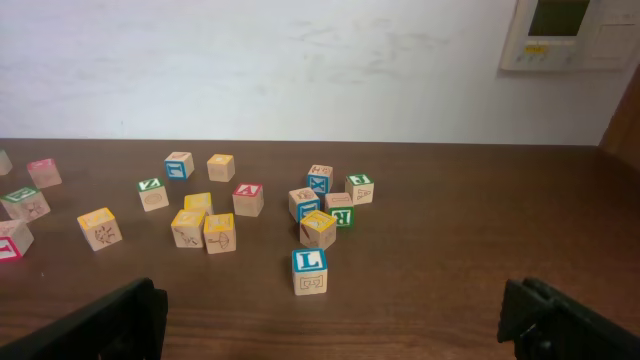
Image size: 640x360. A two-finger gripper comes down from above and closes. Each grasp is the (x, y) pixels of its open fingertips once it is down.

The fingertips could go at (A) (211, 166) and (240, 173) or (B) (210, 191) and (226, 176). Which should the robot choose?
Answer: A

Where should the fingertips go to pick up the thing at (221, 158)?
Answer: [[206, 172], [233, 177]]

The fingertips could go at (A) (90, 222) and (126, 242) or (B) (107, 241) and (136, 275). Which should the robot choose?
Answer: A

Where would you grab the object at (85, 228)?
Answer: [[75, 245], [127, 224]]

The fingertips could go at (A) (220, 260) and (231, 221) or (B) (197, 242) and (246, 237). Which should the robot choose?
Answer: A

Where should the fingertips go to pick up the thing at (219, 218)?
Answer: [[209, 256], [236, 227]]

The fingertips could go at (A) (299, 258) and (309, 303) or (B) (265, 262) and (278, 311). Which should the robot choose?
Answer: A

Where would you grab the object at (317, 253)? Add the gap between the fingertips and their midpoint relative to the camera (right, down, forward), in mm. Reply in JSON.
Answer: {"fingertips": [[281, 280], [335, 275]], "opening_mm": 53, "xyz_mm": [-8, 97, 316]}

